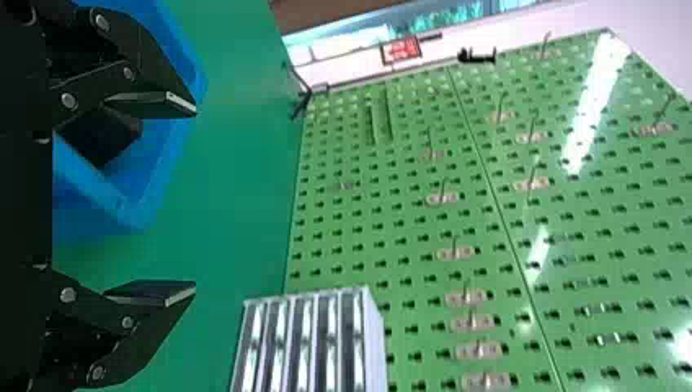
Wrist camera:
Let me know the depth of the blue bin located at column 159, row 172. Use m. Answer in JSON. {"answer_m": 0.321}
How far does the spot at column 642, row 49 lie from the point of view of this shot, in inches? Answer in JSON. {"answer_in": 45.1}
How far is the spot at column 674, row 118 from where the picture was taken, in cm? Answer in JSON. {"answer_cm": 81.6}
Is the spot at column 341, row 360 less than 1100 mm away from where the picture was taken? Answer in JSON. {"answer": true}
